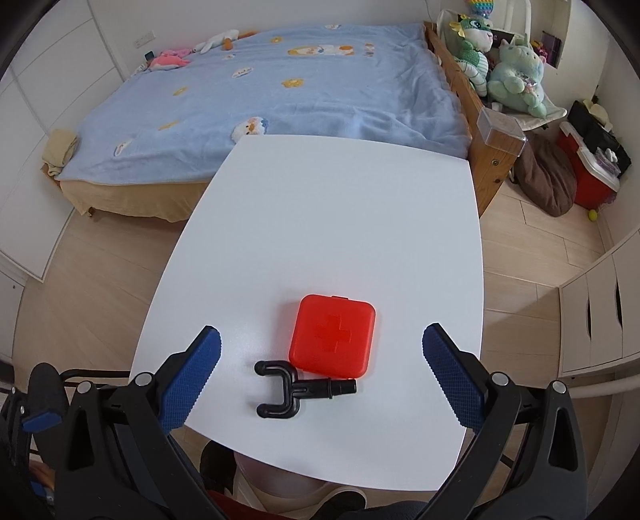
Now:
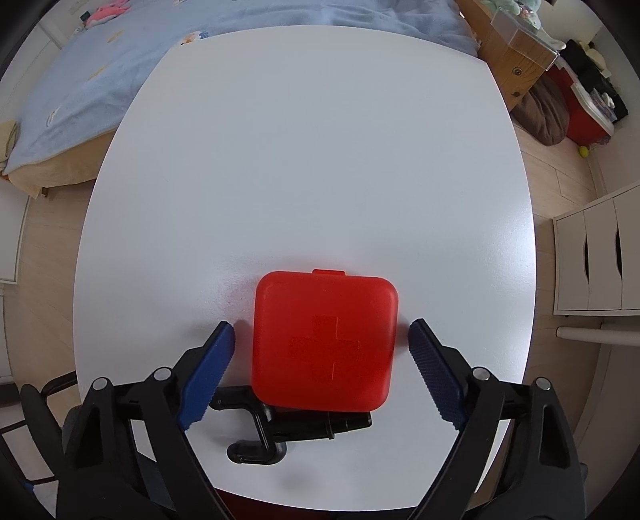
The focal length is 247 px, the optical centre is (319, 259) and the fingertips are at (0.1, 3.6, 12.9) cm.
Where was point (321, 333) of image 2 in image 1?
[331, 324]
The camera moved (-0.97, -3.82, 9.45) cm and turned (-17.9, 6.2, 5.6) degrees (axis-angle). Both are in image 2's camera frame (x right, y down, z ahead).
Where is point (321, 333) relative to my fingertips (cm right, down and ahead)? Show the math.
Same point in image 1: (331, 324)
Lens distortion: small
Corrected for the turn = (331, 324) rotated by (17.9, -6.2, -5.6) degrees = (306, 245)
Shift in y = 245 − 333 = -88 px
Pixels from centre = 245 − 259 = -14 px
Depth = (focal length × move down − pixels from centre × move ahead) / shift = (247 × (-3.82) − (-14) × 9.45) / (-88) = (-943.54 − (-132.3)) / (-88) = -811.24 / (-88) = 9.2 cm
Right of the camera = (x − centre x) × depth / focal length = (321 − 319) × 9.2 / 247 = 0.1 cm
Down from the camera = (y − centre y) × depth / focal length = (333 − 259) × 9.2 / 247 = 2.8 cm
From the fingertips = (right, down, depth) − fingertips = (0.1, 2.8, 9.2) − (0.1, 3.6, 12.9) = (0.0, -0.8, -3.7) cm
Is that point where the fingertips would close? maybe
